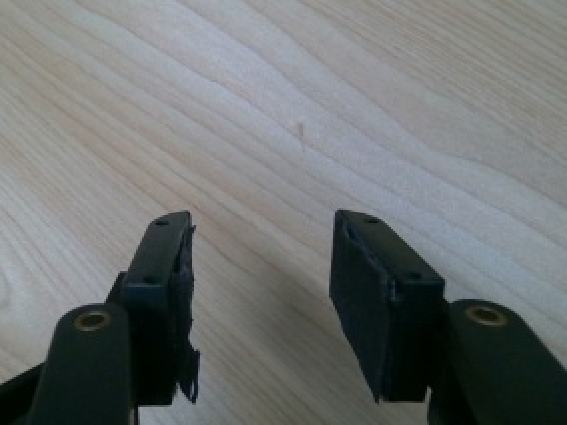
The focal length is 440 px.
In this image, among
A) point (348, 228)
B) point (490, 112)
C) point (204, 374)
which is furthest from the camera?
point (490, 112)

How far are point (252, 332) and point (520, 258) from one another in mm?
81

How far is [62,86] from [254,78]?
6.8cm

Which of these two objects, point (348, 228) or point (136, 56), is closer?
point (348, 228)

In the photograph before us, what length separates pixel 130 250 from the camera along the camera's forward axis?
13.1cm

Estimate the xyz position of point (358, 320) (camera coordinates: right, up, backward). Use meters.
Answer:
(0.014, -0.021, -0.087)

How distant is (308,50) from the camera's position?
0.492 feet

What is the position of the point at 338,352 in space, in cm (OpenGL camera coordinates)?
(1.5, -4.0, -12.8)

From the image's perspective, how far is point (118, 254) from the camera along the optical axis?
0.131 meters

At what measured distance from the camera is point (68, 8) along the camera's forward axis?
15.2 cm

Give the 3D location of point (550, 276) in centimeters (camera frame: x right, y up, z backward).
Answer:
(7.6, -1.8, -13.5)

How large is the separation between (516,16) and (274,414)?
149 mm

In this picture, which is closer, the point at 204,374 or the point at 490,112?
the point at 204,374

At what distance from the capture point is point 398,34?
15.2 centimetres

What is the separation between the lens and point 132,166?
0.453 ft

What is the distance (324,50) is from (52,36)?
9.8 cm

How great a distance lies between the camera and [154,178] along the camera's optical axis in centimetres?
13.8

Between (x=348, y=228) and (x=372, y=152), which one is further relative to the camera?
(x=372, y=152)

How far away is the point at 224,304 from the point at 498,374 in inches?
3.27

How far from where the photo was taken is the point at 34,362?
122mm

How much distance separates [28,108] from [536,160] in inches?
6.56

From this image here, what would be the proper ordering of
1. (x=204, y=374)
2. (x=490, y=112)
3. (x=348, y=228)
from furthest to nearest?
(x=490, y=112), (x=204, y=374), (x=348, y=228)

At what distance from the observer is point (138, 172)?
13.8 cm
